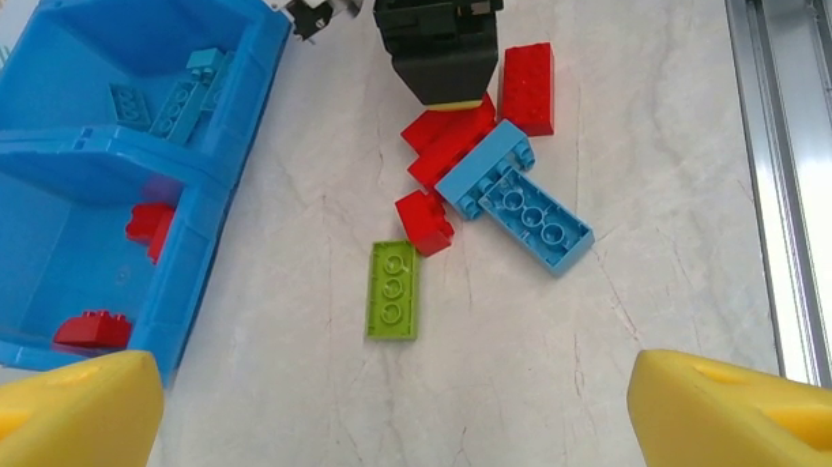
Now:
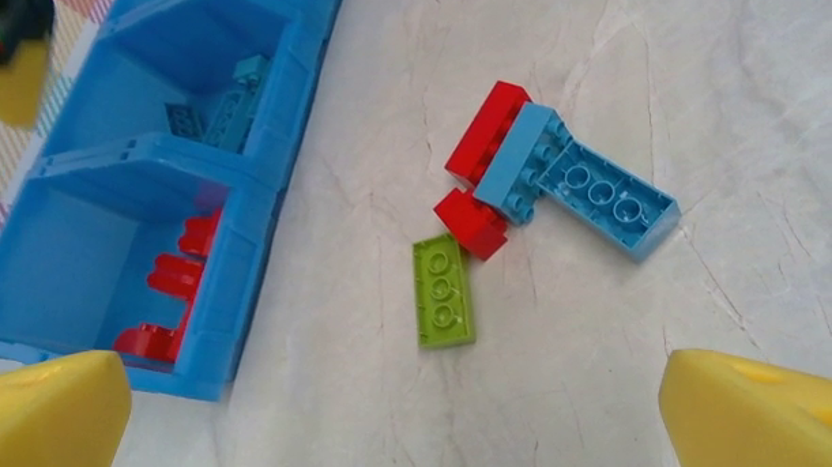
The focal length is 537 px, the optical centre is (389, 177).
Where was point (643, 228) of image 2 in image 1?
[564, 250]
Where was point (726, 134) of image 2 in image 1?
[637, 175]
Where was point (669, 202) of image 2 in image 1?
[586, 230]
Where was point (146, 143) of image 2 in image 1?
[103, 135]
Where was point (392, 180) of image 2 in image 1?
[344, 185]
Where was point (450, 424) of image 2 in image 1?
[389, 411]
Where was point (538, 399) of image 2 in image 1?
[468, 391]
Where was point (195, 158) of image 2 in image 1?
[154, 152]
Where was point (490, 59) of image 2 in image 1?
hidden
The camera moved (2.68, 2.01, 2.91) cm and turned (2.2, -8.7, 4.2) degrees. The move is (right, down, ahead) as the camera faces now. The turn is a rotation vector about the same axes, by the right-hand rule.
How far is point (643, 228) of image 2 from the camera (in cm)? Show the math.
In image 1: (564, 250)
Lens distortion: small
With the camera's turn undone = (564, 250) rotated by (-2.2, 8.7, -4.2) degrees = (667, 260)
Disparity in y = 260 - 228 = 32 px
Pixels from centre = 260 - 177 = 83 px
Depth = (focal length * move down - pixels from centre * move ahead) / disparity = (537 * 2.01 - 83 * 2.91) / 32 = (1079.37 - 241.53) / 32 = 837.84 / 32 = 26.2 cm
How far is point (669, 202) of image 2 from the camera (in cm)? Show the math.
In image 1: (586, 230)
Lens distortion: small
With the camera's turn undone = (586, 230) rotated by (-2.2, 8.7, -4.2) degrees = (690, 237)
Disparity in y = 237 - 202 = 35 px
Pixels from centre = 237 - 177 = 60 px
Depth = (focal length * move down - pixels from centre * move ahead) / disparity = (537 * 2.01 - 60 * 2.91) / 35 = (1079.37 - 174.6) / 35 = 904.77 / 35 = 25.9 cm
